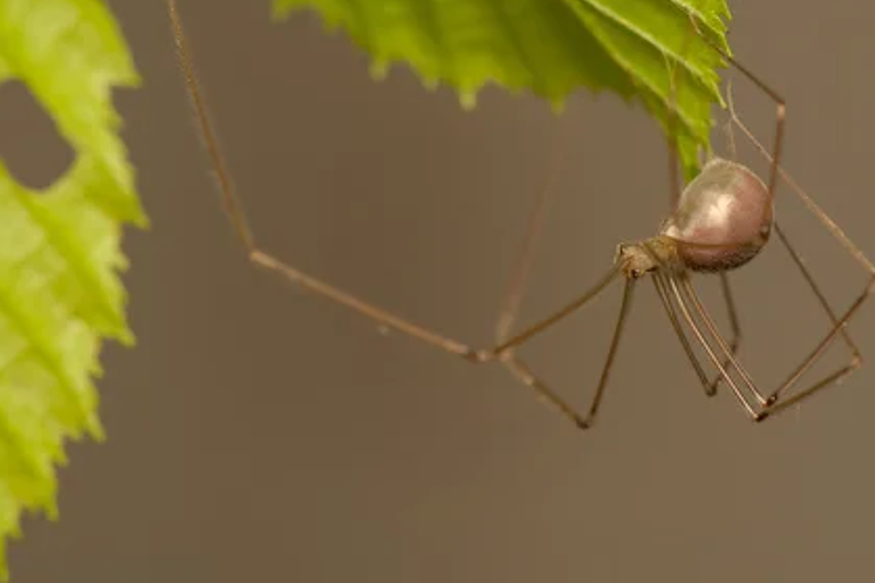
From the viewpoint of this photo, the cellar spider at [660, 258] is 0.08 meters away.
